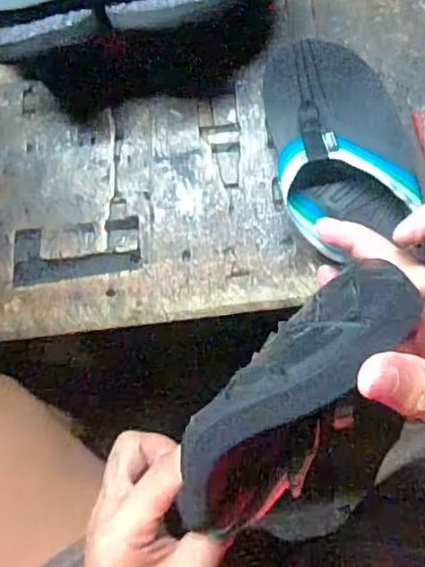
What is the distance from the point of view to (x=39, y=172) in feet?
1.53

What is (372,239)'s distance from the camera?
271 mm

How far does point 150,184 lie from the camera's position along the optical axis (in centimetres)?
45.9

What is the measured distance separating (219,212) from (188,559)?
0.784ft

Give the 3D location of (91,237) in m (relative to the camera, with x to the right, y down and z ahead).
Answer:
(-0.099, -0.043, 0.462)

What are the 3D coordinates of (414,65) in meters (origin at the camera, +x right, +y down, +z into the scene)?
(0.191, -0.205, 0.443)

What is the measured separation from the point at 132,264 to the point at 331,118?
0.21 metres

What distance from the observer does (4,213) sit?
0.46 m

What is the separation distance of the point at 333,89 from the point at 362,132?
1.79 inches

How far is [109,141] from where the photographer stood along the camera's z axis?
471mm

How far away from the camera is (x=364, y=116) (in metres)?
0.42

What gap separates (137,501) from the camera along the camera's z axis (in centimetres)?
34.1

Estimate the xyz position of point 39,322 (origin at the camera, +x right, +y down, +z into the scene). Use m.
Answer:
(-0.136, 0.025, 0.467)

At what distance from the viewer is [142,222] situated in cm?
45.6

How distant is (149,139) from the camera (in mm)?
468

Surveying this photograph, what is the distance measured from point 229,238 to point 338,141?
0.12 metres
